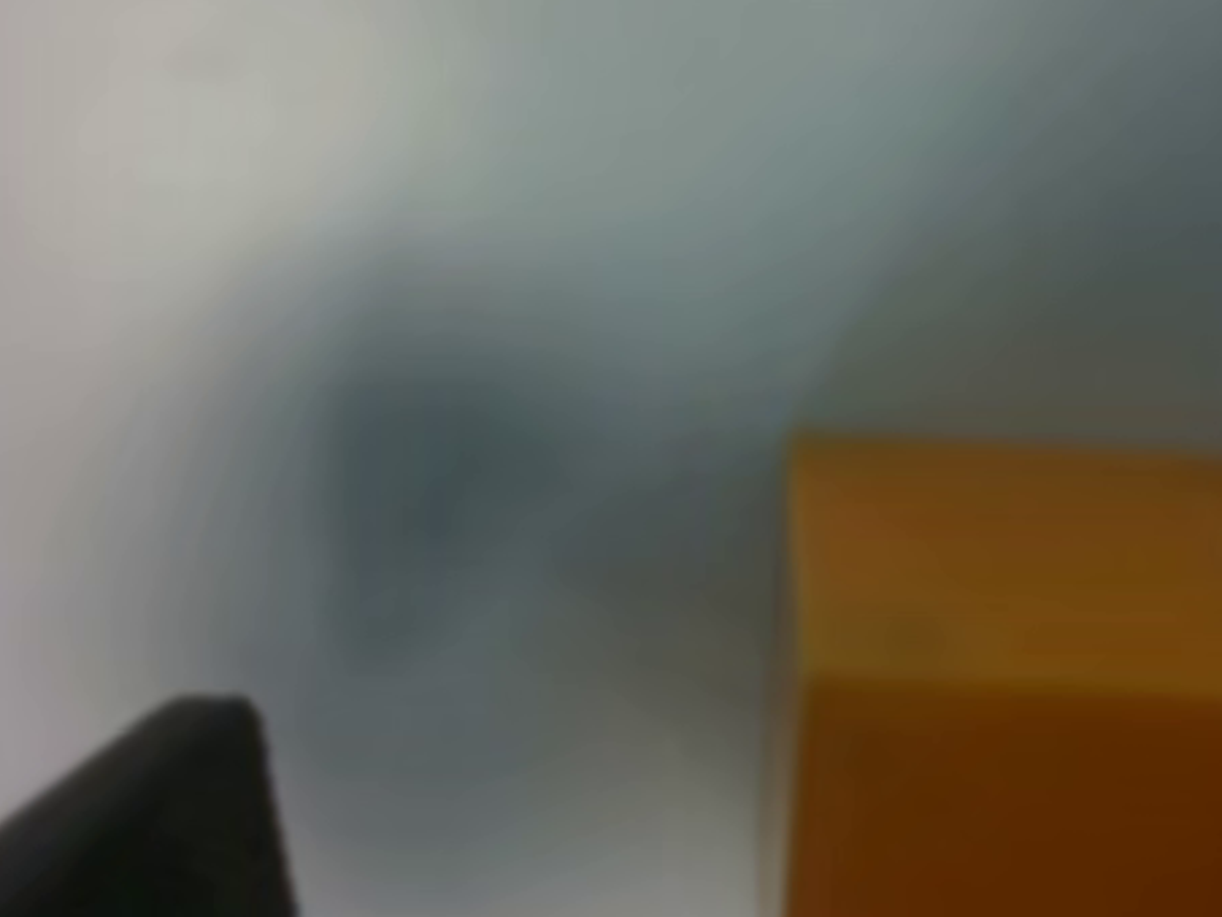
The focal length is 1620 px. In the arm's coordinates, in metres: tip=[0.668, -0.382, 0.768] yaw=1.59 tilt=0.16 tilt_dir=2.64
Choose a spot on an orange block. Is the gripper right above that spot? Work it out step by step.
Orange block: pixel (1107, 720)
Going straight down, the gripper lands at: (893, 769)
Offset right in the picture ≈ 0.009 m
Offset up in the picture ≈ 0.017 m
Picture right, in the arm's axes = (cos(yaw), sin(yaw)) = (cos(1.59), sin(1.59)) = (-0.019, 1.000)
Picture up, in the arm's axes = (-sin(yaw), cos(yaw)) = (-1.000, -0.019)
Move = offset right × picture right + offset up × picture up = 0.009 × (-0.019, 1.000) + 0.017 × (-1.000, -0.019) = (-0.017, 0.009) m
Target = tip + move = (0.668, -0.382) + (-0.017, 0.009) = (0.651, -0.373) m
Length of the move = √((-0.017)² + 0.009²) = 0.019 m
Lined up (within 0.02 m)? 0.019 < 0.02, so yes
